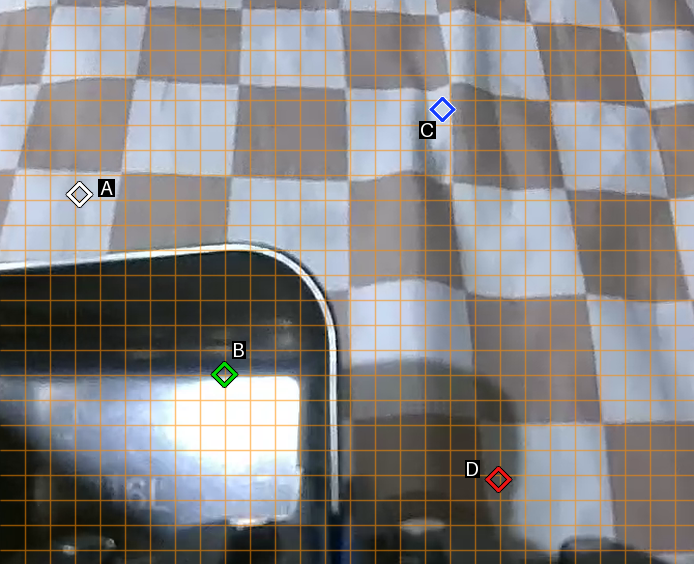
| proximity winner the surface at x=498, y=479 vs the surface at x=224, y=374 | the surface at x=224, y=374 |
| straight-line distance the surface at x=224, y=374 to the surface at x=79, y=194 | 115 mm |
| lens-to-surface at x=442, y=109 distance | 277 mm |
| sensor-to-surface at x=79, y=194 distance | 261 mm |
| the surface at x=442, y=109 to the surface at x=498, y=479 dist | 136 mm |
